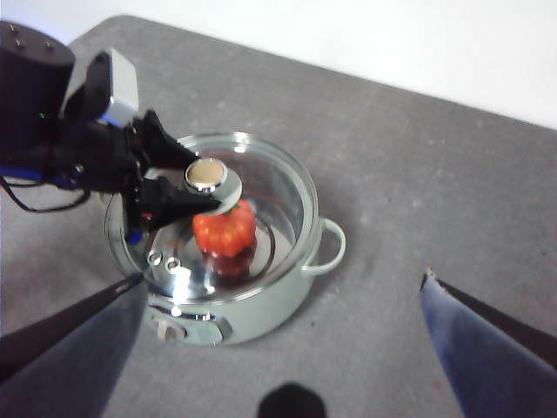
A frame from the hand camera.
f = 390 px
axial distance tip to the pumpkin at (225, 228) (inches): 12.3
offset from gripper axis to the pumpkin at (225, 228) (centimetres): left by 7.0; down by 12.0
